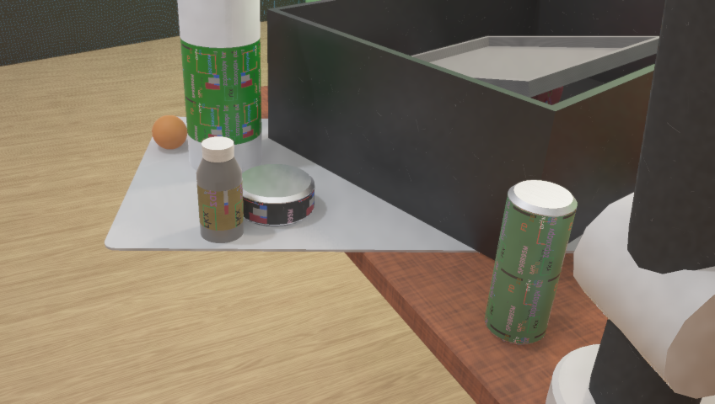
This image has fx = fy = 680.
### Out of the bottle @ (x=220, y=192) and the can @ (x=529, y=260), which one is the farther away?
the bottle

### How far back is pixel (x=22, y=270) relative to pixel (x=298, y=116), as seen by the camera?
~114 centimetres

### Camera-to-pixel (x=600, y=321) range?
~61 centimetres

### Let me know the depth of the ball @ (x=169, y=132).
~83 centimetres

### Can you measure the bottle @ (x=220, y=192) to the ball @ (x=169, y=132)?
~22 centimetres

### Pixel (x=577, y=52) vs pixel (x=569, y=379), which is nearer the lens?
pixel (x=569, y=379)

